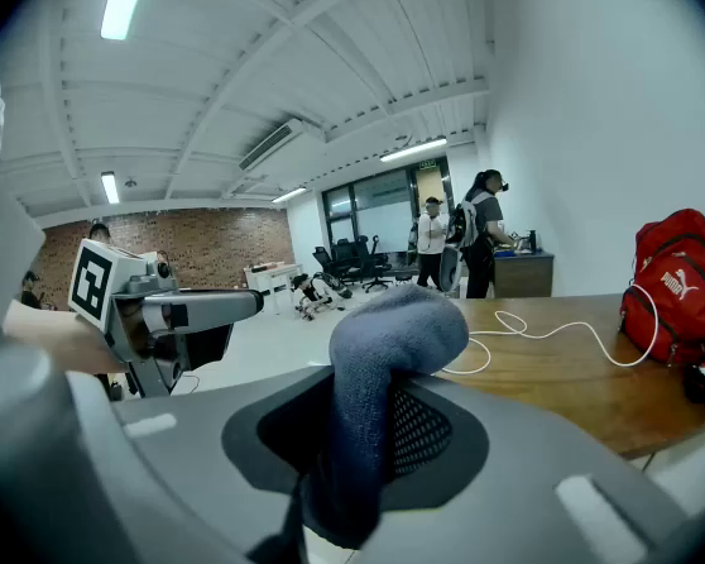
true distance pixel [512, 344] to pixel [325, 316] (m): 2.52
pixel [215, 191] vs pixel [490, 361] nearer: pixel [490, 361]
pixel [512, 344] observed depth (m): 0.34
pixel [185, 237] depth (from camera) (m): 3.42
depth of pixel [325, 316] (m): 2.73
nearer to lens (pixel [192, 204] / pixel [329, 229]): pixel [192, 204]
